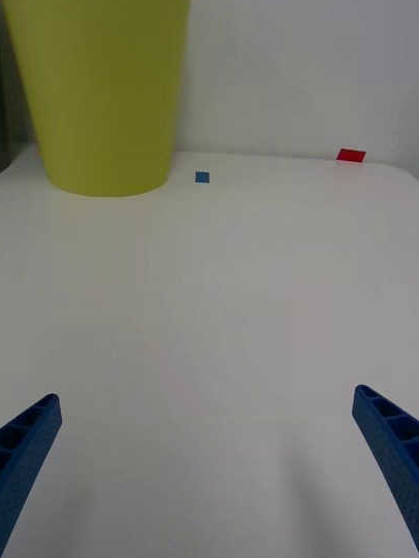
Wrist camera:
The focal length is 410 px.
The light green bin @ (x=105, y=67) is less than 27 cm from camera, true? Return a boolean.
False
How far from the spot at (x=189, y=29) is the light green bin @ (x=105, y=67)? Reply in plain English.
Roughly 21.1 cm in a straight line.
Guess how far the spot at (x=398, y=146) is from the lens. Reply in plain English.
About 64.7 cm from the camera.
